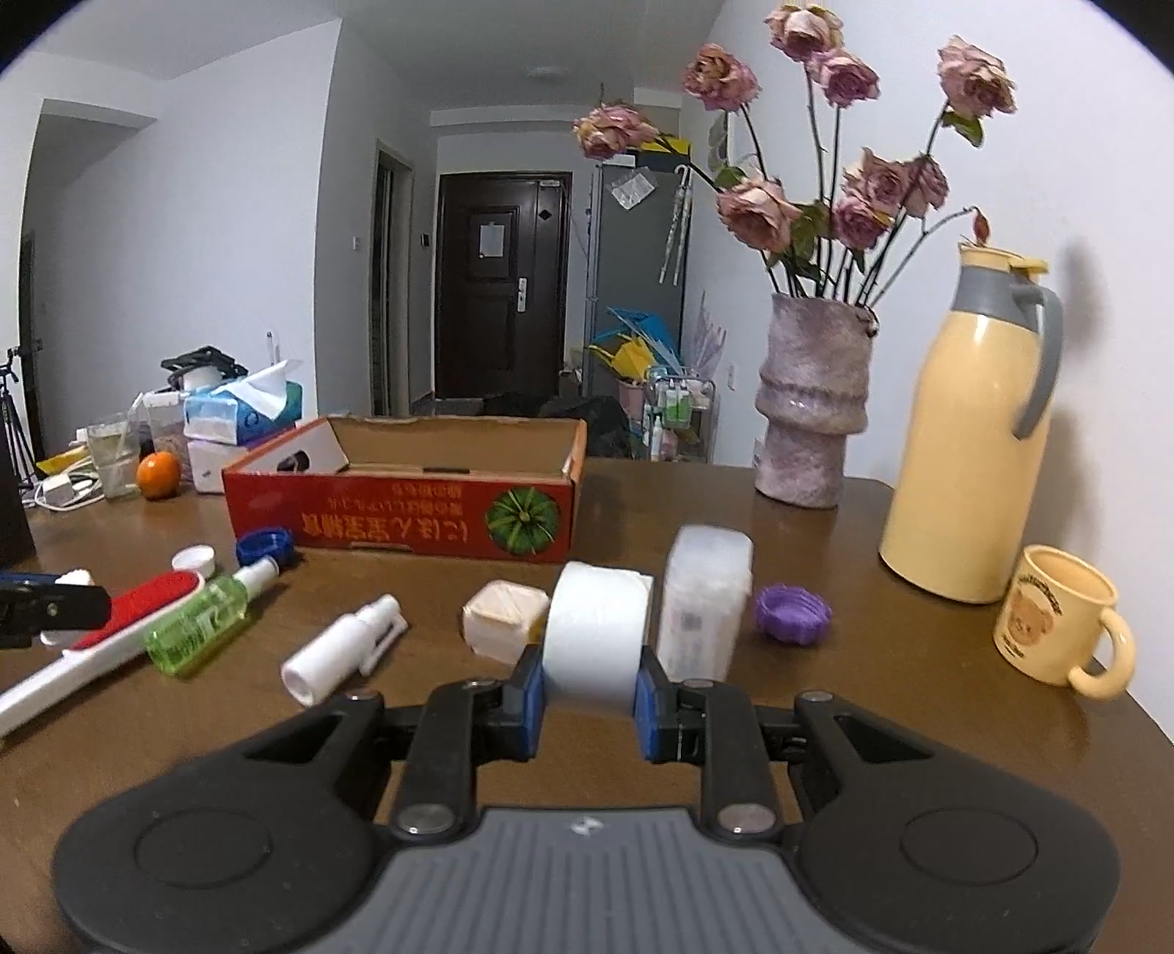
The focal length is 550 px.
> If the white tape roll tows the purple cap at (793, 613) behind it, which way is the pair heading in the image, right or left?
left
> Always grabbing the rightmost remaining item in view, which of the purple cap at (793, 613) or the white tape roll gets picked second?
the white tape roll
> Which of the yellow thermos jug or the white tape roll leaves more empty space between itself and the bottom of the image?
the yellow thermos jug
> If the yellow thermos jug were nudged slightly to the right in the image, would the gap between it and the white spray bottle at (342, 650) in the photo shrink?
no
> In standard image coordinates, is the x value of the yellow thermos jug less than half the image width?
no
> Sweeping your eyes across from the right edge, would the white spray bottle at (342, 650) be seen after or before the midpoint?
after
